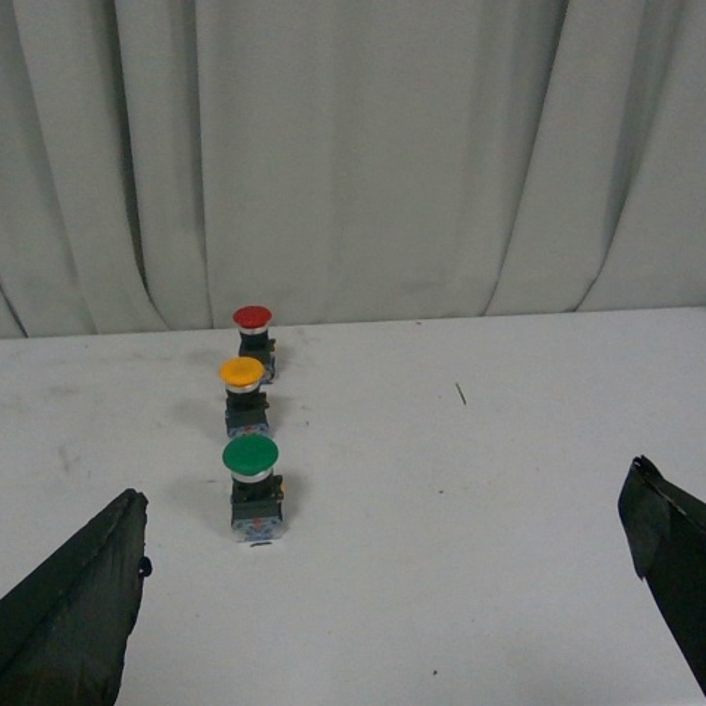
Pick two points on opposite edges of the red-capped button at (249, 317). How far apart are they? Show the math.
Real size ≈ 3.8 cm
Endpoints: (233, 317), (271, 317)
Size in the image = 271 - 233 = 38 px
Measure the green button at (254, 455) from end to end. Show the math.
Real size ≈ 3.6 cm
Endpoints: (224, 455), (277, 455)
Size in the image = 277 - 224 = 53 px
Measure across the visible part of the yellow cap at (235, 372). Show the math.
Real size ≈ 3.7 cm
Endpoints: (219, 372), (264, 372)
Size in the image = 264 - 219 = 45 px
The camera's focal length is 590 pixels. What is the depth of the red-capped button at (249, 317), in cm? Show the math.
Depth = focal length * real size / size in the image = 590 * 3.8 / 38 = 59.0 cm
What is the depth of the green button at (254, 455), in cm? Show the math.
Depth = focal length * real size / size in the image = 590 * 3.6 / 53 = 40.1 cm
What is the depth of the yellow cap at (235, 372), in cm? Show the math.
Depth = focal length * real size / size in the image = 590 * 3.7 / 45 = 48.5 cm
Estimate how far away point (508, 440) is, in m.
0.522
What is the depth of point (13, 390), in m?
0.612
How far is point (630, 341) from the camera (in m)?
0.663
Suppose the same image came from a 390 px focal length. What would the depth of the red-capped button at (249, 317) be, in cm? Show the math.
Depth = focal length * real size / size in the image = 390 * 3.8 / 38 = 39.0 cm
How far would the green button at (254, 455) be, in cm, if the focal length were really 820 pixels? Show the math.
Depth = focal length * real size / size in the image = 820 * 3.6 / 53 = 55.7 cm
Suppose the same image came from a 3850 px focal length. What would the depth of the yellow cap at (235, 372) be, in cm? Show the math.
Depth = focal length * real size / size in the image = 3850 * 3.7 / 45 = 316.6 cm
